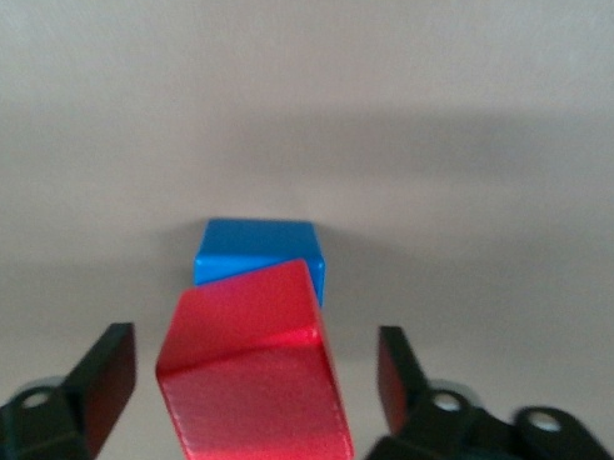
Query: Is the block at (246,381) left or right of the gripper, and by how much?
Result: My estimate is 3 millimeters left.
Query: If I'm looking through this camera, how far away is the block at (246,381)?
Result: Approximately 139 millimeters.
